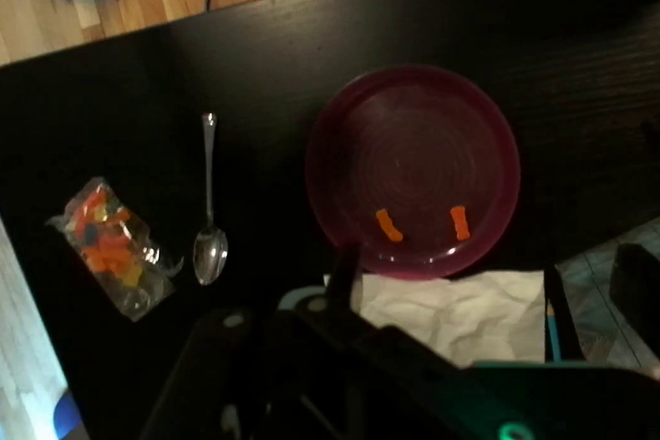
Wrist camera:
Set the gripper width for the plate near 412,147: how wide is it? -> roughly 18.9 cm
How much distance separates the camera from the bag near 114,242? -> It's 48.3 cm away.
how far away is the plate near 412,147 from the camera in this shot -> The depth is 41.2 cm.
